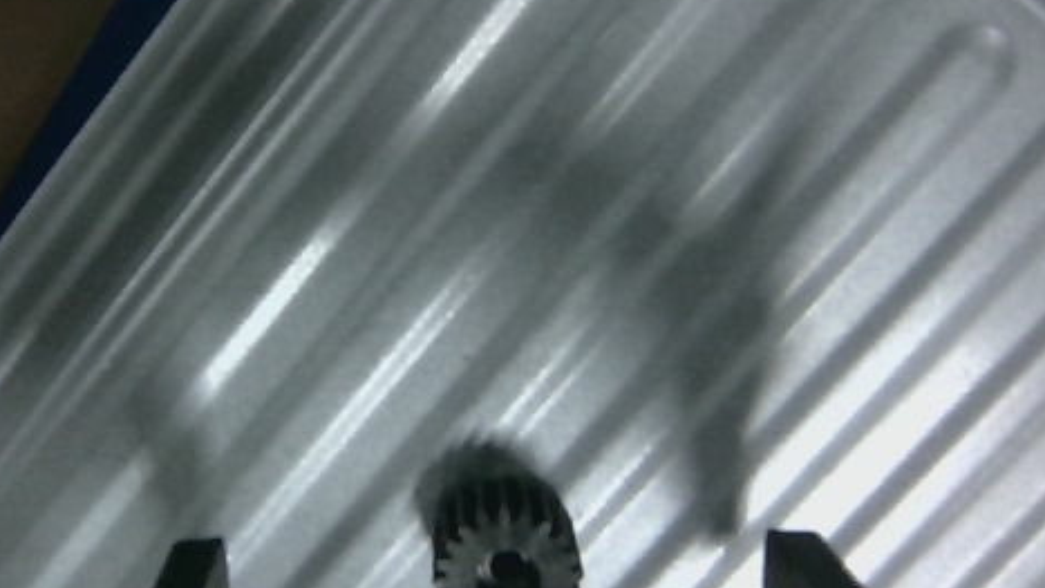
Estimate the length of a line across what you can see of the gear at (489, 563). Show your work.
Physical size ≈ 2.1 cm
Endpoints: (434, 574), (576, 546)
Size in the image = √((576 − 434)² + (574 − 546)²) = 145 px
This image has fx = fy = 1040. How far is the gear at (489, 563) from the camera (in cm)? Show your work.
Distance = focal length × physical size ÷ size in the image = 1040 × 2.1 ÷ 145 = 15.1 cm
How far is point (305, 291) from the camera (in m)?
0.152
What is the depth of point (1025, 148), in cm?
14.7
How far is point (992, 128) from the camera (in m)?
0.147
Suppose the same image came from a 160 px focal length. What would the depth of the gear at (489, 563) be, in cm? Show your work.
Distance = focal length × physical size ÷ size in the image = 160 × 2.1 ÷ 145 = 2.3 cm
